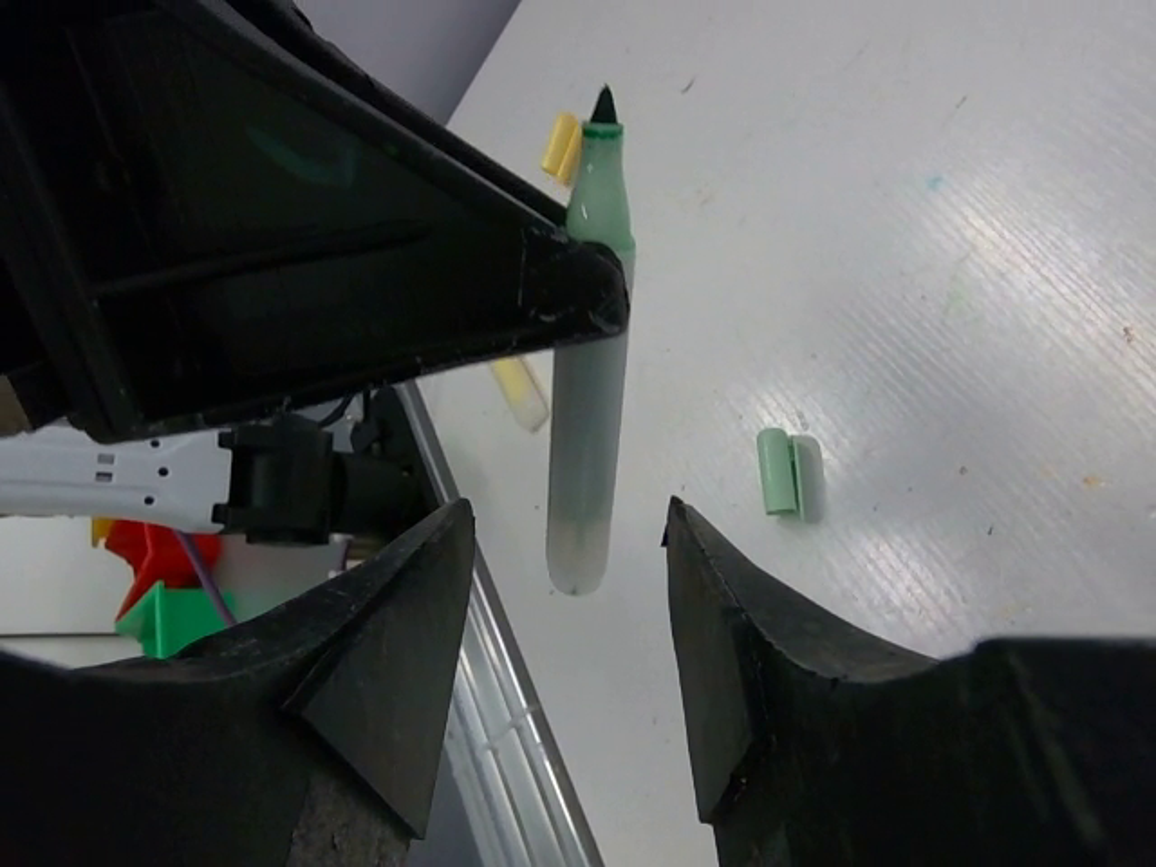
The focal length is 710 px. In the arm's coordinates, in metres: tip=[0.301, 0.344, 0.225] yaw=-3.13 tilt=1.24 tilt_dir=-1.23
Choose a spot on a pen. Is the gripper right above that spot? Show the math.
Pen: at (591, 400)
Going straight down, the gripper lands at: (569, 518)
Gap right in the picture ~ 0.016 m
Gap up in the picture ~ 0.021 m
Picture right, in the arm's axes = (cos(yaw), sin(yaw)) = (cos(-3.13), sin(-3.13)) = (-1.000, -0.012)
Picture up, in the arm's axes = (-sin(yaw), cos(yaw)) = (0.012, -1.000)
Move = gap right * picture right + gap up * picture up = 0.016 * (-1.000, -0.012) + 0.021 * (0.012, -1.000) = (-0.016, -0.021) m
Goal = tip + move = (0.301, 0.344) + (-0.016, -0.021) = (0.285, 0.323) m
Length of the move = sqrt((-0.016)**2 + (-0.021)**2) = 0.026 m
Lined up (within 0.02 m)? 0.026 >= 0.02, so no
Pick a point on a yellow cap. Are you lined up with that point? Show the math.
Yellow cap: at (562, 149)
Going straight down, the gripper lands at: (569, 518)
Gap right in the picture ~ -0.200 m
Gap up in the picture ~ 0.280 m
Picture right, in the arm's axes = (cos(yaw), sin(yaw)) = (cos(-3.13), sin(-3.13)) = (-1.000, -0.012)
Picture up, in the arm's axes = (-sin(yaw), cos(yaw)) = (0.012, -1.000)
Move = gap right * picture right + gap up * picture up = -0.200 * (-1.000, -0.012) + 0.280 * (0.012, -1.000) = (0.203, -0.278) m
Goal = tip + move = (0.301, 0.344) + (0.203, -0.278) = (0.504, 0.066) m
Length of the move = sqrt(0.203**2 + (-0.278)**2) = 0.344 m
Lined up (within 0.02 m)? 0.344 >= 0.02, so no
